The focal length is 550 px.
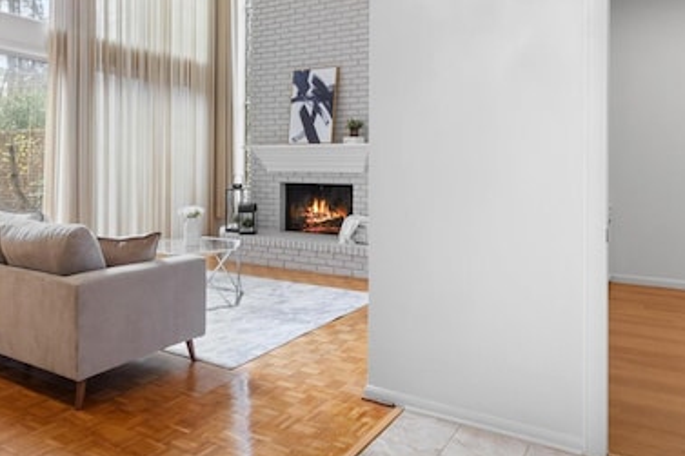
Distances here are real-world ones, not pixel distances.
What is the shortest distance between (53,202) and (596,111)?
17.1 ft

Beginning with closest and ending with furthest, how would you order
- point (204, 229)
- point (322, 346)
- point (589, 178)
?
1. point (589, 178)
2. point (322, 346)
3. point (204, 229)

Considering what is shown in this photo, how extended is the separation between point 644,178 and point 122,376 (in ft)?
15.1

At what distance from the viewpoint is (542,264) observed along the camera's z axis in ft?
7.22

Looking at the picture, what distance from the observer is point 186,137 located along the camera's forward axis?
6.93 meters

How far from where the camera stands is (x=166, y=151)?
664 cm

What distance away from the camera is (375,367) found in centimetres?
268

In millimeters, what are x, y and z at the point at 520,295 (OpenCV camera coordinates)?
(716, 262, 2263)

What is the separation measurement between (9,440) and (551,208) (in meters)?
2.33

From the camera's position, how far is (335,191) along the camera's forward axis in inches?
242

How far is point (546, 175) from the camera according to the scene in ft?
7.05

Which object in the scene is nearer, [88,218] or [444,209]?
[444,209]

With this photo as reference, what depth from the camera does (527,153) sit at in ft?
7.14

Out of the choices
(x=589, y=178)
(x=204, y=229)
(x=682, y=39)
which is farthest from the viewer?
(x=204, y=229)

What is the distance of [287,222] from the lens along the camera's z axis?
6.43 metres

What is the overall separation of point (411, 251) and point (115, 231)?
15.3ft

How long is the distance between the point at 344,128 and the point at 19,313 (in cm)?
378

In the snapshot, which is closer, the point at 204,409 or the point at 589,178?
the point at 589,178

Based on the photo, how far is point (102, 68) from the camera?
5.80 m

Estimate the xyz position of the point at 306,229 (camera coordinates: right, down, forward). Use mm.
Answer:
(-414, 1, 6325)

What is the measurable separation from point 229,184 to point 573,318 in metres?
5.71

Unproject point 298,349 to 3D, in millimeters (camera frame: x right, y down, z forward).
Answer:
(-261, 712, 3410)

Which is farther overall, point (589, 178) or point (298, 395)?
point (298, 395)
